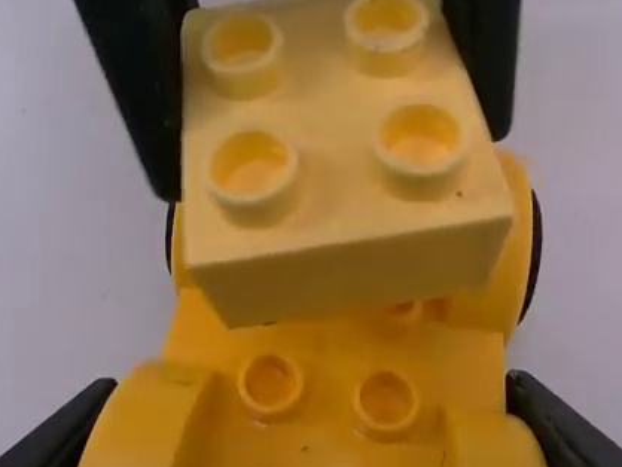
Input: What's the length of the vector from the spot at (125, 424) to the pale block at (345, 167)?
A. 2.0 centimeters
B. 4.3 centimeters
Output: B.
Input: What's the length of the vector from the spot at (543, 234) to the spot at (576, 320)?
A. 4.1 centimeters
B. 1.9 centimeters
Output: B.
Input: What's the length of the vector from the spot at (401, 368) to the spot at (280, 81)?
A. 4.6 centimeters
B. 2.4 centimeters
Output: A.
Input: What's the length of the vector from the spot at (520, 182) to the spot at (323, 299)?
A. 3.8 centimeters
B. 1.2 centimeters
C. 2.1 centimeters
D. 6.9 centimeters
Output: A.
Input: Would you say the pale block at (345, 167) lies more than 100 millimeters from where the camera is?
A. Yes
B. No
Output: B.
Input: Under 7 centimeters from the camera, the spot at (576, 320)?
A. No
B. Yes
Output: A.
